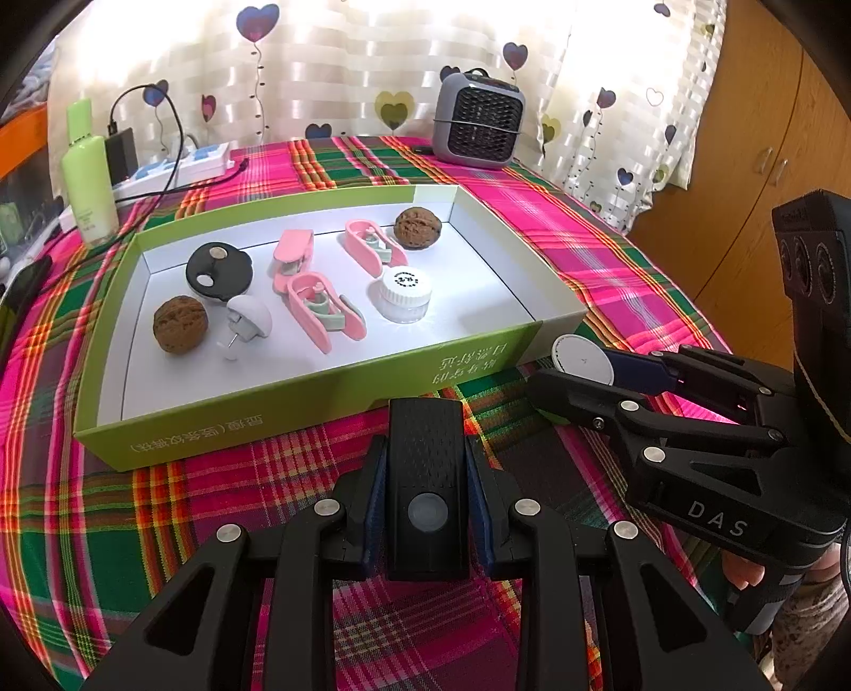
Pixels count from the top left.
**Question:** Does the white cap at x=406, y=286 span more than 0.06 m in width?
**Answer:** no

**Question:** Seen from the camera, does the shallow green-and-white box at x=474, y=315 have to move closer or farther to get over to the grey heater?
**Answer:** farther

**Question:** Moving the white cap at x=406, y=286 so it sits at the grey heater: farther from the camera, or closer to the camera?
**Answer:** farther

